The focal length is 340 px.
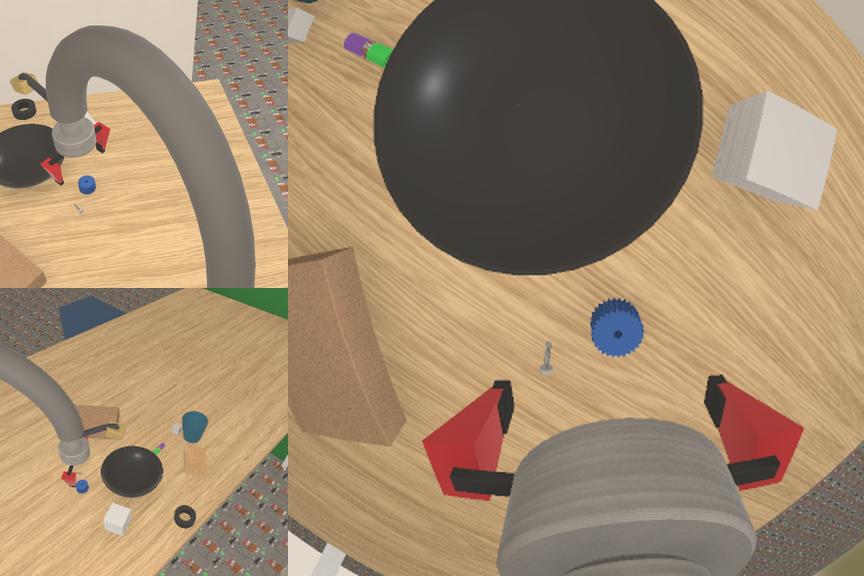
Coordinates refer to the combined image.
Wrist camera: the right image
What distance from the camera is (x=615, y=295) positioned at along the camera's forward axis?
0.23 m

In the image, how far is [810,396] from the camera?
0.849ft

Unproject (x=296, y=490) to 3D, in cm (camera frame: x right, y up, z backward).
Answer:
(-44.2, -31.3, -34.3)

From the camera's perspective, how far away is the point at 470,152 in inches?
7.70

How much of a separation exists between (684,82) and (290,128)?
0.961ft

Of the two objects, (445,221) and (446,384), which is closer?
(445,221)

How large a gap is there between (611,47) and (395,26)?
155mm

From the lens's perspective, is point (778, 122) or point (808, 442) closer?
point (778, 122)

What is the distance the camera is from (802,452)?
284mm

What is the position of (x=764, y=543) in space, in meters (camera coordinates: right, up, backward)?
(1.393, -1.940, -1.800)

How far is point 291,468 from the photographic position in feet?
1.06

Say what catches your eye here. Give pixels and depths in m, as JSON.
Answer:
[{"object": "battery", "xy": [367, 48], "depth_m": 0.162}, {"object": "block", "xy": [775, 151], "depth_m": 0.148}, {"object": "bowl", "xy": [536, 128], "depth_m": 0.192}, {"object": "bolt", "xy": [545, 360], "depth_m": 0.239}, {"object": "box", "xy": [324, 346], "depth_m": 0.206}, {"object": "gear", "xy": [616, 322], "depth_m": 0.212}]

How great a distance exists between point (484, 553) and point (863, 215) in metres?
0.56

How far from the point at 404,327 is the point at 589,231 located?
0.533ft

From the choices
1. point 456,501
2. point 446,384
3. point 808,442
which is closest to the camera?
point 446,384

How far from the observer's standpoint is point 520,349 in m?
0.24

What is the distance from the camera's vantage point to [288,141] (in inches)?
7.60

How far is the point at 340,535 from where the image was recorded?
377mm
